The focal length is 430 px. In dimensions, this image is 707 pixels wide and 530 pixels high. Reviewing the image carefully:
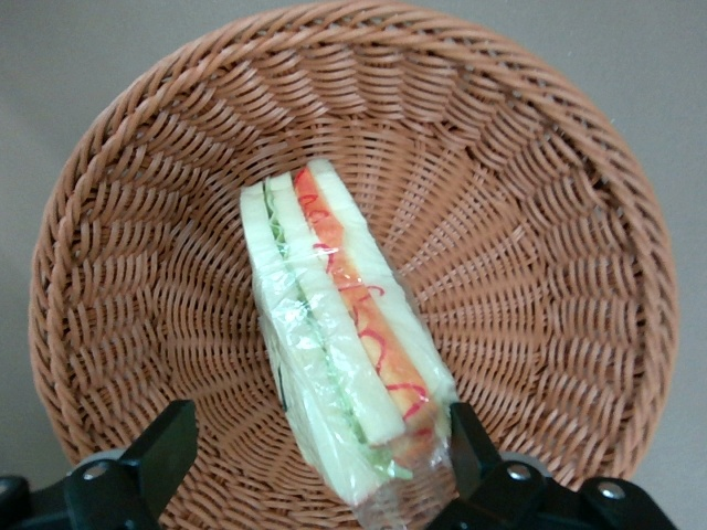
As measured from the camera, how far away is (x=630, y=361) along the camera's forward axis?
0.656ft

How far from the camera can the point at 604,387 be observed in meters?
0.211

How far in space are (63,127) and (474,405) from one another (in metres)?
0.277

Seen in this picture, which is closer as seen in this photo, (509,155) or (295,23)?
(295,23)

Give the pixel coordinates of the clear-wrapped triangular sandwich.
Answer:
(336, 331)

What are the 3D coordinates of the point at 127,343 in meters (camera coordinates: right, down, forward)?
(-0.121, 0.039, 0.224)

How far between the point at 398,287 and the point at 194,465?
164 mm

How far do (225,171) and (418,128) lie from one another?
0.103 meters

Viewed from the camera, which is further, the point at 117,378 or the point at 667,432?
the point at 667,432

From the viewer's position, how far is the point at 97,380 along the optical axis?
0.694 ft

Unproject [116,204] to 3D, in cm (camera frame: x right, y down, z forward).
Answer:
(-11.2, -3.1, 19.8)

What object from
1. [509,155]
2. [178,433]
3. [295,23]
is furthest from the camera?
[509,155]

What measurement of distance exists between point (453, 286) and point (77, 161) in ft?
0.613

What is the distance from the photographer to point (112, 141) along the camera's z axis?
0.583ft

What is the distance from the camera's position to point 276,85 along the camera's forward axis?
0.196 m

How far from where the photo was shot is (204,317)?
233 mm

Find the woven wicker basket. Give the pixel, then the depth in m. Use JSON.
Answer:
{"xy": [133, 220], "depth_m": 0.210}

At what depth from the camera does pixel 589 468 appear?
0.209 metres

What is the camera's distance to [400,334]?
0.155 meters
